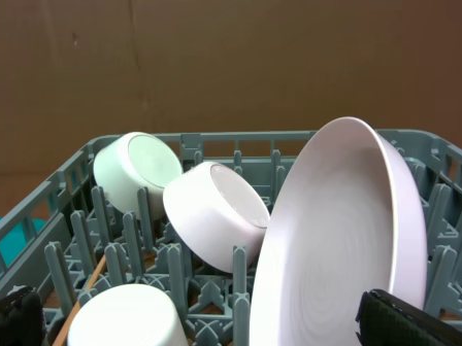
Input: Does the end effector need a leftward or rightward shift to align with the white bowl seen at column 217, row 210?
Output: Right
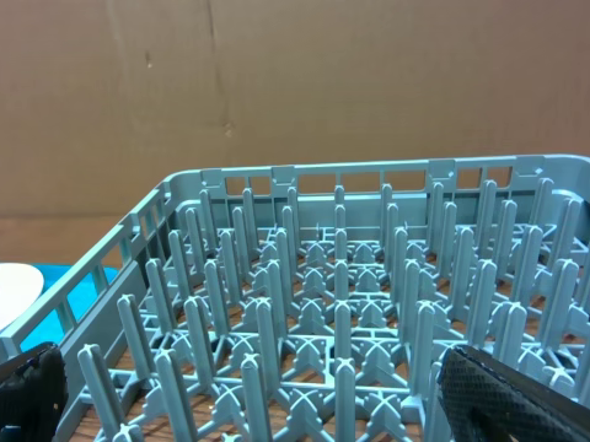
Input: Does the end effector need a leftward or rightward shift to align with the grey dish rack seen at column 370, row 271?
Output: Right
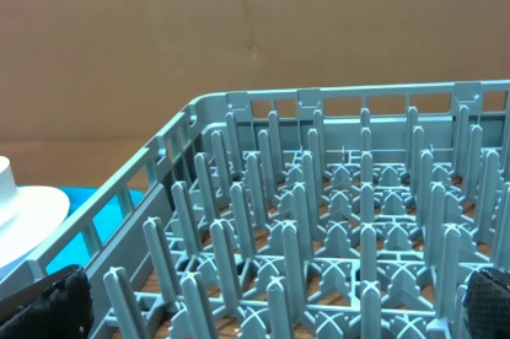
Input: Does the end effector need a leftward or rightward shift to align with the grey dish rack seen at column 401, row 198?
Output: Right
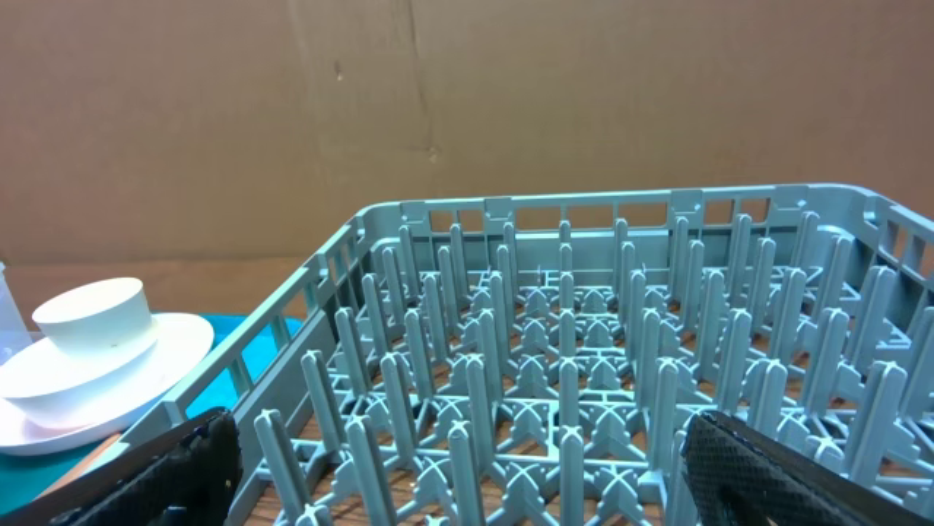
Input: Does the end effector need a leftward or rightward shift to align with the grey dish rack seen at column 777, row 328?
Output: Right
